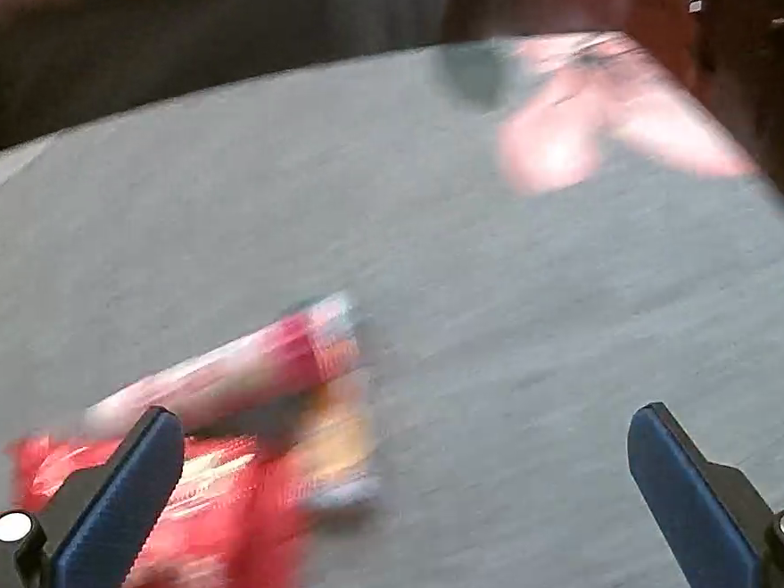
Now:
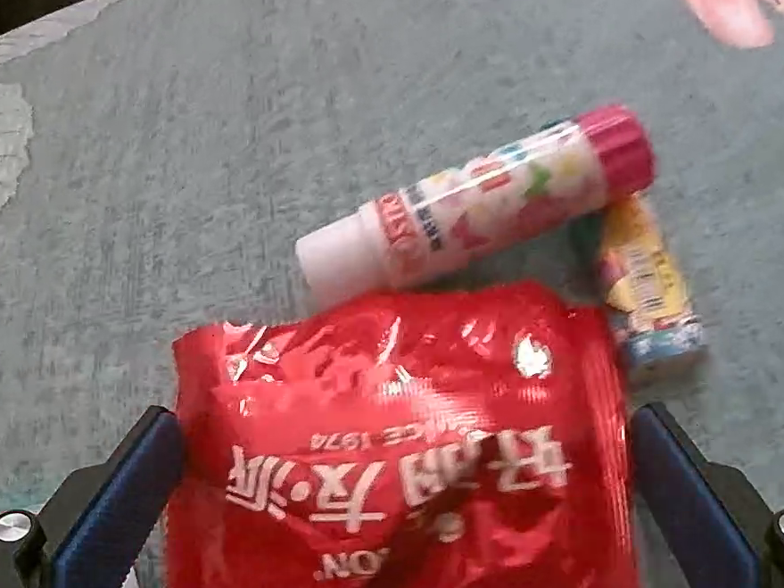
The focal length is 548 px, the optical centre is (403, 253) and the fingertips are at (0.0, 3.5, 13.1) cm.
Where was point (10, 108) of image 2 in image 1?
out of view
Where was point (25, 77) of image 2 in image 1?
out of view
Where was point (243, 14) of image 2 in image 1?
[132, 172]
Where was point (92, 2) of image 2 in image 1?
[27, 148]
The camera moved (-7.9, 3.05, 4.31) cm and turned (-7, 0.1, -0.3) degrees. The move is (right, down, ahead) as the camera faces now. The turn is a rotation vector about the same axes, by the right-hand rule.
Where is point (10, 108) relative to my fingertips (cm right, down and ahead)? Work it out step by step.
Same point in image 1: out of view, so can't triangulate
Estimated depth: about 19.3 cm
Right of the camera: about -17.7 cm
Down from the camera: about -6.5 cm
From the fingertips = (right, down, depth) - fingertips = (-17.7, -6.5, 19.3) - (0.0, 3.5, 13.1) = (-17.7, -10.0, 6.2) cm
Would the fingertips close on that exact spot? no
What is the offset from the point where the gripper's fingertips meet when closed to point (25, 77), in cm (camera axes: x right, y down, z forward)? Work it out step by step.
Same point in image 1: out of view, so can't triangulate
Estimated depth: about 20.6 cm
Right of the camera: about -18.1 cm
Down from the camera: about -8.4 cm
From the fingertips = (right, down, depth) - fingertips = (-18.1, -8.4, 20.6) - (0.0, 3.5, 13.1) = (-18.1, -11.9, 7.5) cm
Would the fingertips close on that exact spot? no
